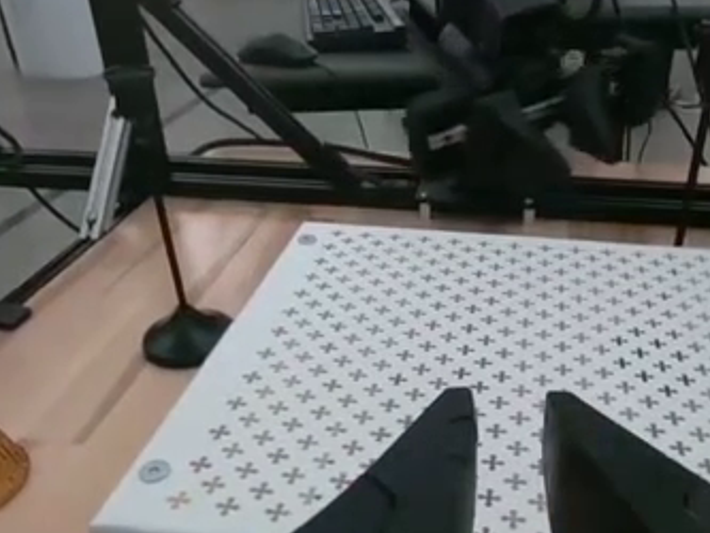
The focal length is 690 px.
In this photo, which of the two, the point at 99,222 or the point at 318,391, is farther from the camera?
the point at 99,222

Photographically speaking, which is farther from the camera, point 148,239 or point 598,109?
point 148,239

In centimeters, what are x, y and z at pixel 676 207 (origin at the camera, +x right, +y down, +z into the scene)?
(32.1, -5.9, 66.1)

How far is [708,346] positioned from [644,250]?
0.08 m

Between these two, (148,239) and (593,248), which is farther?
(148,239)

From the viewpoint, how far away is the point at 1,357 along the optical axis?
531 millimetres

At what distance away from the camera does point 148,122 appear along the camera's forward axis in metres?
0.75

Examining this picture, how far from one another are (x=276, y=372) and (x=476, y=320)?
0.290 feet

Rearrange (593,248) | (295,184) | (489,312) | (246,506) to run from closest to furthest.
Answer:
(246,506), (489,312), (593,248), (295,184)

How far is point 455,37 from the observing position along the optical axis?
0.53 m

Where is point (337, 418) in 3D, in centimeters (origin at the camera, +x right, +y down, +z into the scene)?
(-0.5, 5.4, 24.8)

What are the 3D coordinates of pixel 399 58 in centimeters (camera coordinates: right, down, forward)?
(6.8, -30.0, 101.8)

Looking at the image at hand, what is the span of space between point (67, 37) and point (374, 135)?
3463 millimetres

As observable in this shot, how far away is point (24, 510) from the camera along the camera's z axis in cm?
39.8

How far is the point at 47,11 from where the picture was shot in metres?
3.88

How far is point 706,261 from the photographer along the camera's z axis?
0.33 m

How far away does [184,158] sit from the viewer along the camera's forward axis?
81.2 cm

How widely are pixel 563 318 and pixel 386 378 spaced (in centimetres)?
8.7

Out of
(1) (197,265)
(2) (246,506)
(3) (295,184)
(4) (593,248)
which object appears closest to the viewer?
(2) (246,506)

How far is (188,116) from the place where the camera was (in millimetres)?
877

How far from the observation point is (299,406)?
256mm

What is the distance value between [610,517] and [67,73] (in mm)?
4381

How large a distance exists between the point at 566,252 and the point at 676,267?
2.17 inches
